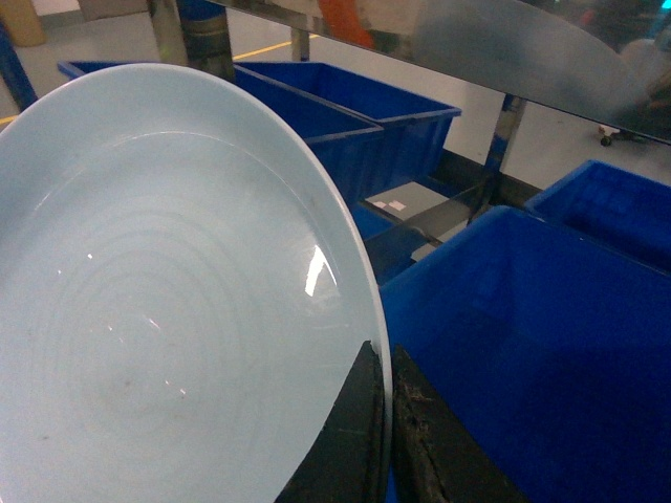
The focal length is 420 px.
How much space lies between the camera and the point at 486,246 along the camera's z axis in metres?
0.530

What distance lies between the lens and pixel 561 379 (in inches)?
21.23

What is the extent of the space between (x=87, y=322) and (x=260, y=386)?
0.066 meters

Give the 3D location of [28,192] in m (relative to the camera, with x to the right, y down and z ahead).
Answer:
(-0.106, -0.023, 0.140)

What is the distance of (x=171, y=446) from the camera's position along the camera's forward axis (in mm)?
123

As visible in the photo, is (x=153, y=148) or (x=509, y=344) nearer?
(x=153, y=148)

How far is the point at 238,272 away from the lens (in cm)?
12.4

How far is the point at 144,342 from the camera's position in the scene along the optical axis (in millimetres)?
131

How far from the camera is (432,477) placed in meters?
0.065

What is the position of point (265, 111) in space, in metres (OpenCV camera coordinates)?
(-0.019, -0.037, 0.102)

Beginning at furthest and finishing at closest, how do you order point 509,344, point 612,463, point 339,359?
point 509,344 → point 612,463 → point 339,359

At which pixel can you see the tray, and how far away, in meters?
[158,313], 0.131 meters

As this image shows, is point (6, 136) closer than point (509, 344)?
Yes

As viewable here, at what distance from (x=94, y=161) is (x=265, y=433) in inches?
4.12

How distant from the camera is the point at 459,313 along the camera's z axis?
0.592 meters

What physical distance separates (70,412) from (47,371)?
1.6 centimetres

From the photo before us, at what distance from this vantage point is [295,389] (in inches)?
4.42

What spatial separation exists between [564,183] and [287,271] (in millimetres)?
738
